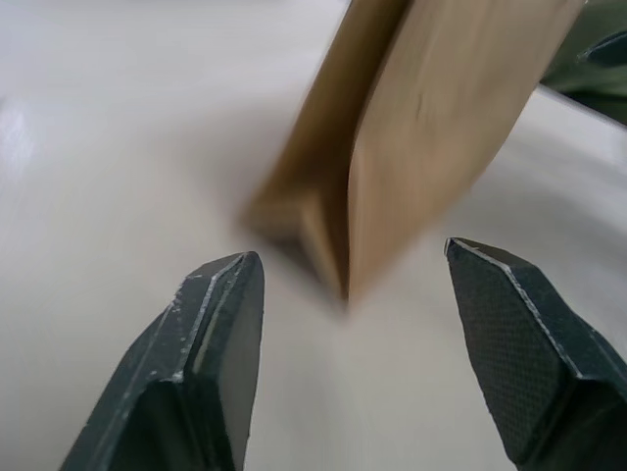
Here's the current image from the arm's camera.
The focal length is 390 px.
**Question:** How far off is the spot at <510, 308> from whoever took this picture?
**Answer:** Looks like 7.0 centimeters.

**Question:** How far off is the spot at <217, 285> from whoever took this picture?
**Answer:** Looks like 7.3 centimeters.

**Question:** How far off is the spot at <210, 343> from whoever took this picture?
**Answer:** Looks like 6.1 centimeters.

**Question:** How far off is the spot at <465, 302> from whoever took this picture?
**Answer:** Looks like 9.3 centimeters.

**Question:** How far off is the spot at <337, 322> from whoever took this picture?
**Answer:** Looks like 16.1 centimeters.

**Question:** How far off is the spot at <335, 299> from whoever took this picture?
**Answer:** Looks like 16.9 centimeters.

